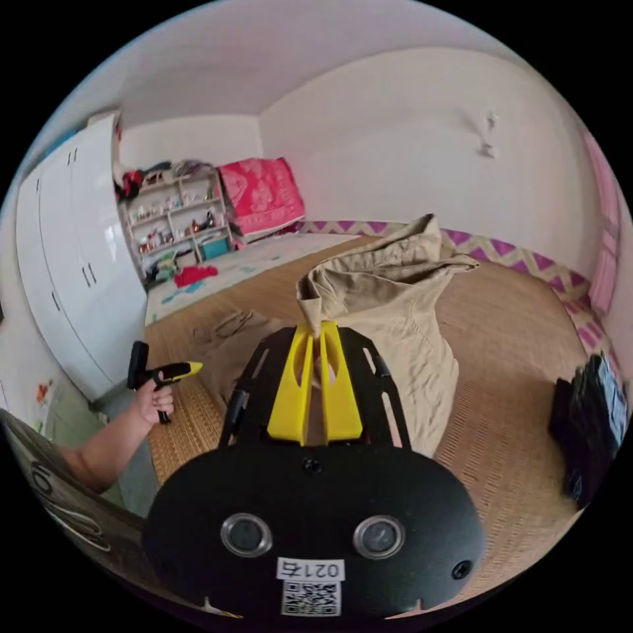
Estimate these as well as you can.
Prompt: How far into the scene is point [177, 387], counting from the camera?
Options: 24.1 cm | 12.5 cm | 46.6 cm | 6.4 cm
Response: 46.6 cm

